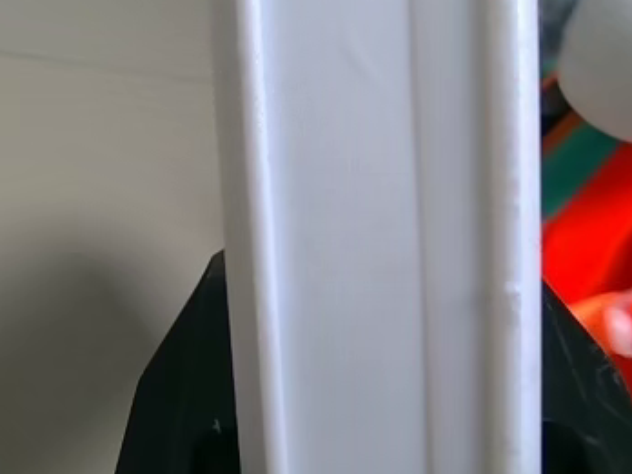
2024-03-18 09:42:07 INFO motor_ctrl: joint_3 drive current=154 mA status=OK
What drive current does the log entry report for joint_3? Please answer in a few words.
154 mA

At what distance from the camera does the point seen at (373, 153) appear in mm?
61

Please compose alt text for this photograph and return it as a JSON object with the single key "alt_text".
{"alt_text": "A close view of a long white object filling the centre of the frame, with dark parts on both sides and bright red, green and orange colours at the right."}

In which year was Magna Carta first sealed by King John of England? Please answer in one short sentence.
King John first sealed Magna Carta in 1215.

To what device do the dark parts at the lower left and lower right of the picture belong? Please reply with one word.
Gripper

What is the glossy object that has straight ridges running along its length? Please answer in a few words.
A long white bar or panel

